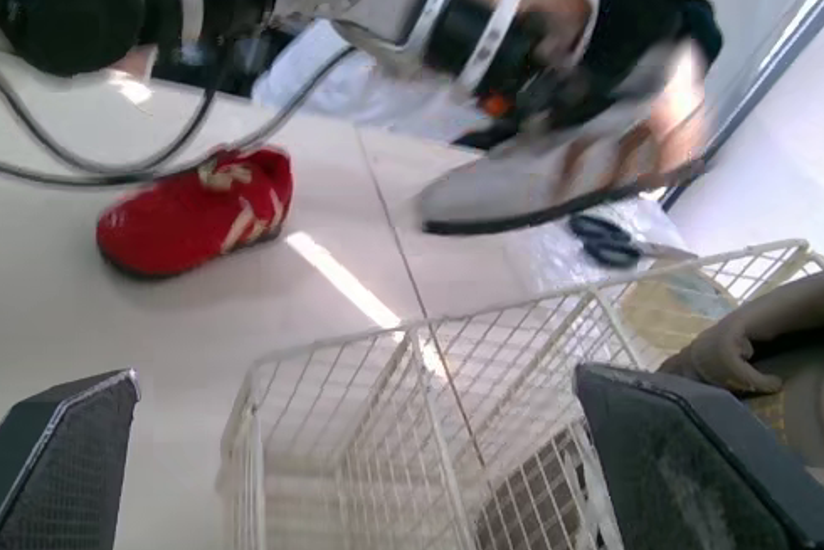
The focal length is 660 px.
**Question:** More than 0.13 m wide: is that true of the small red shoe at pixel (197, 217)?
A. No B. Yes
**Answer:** A

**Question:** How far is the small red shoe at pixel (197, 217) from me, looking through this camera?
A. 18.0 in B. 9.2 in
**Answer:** A

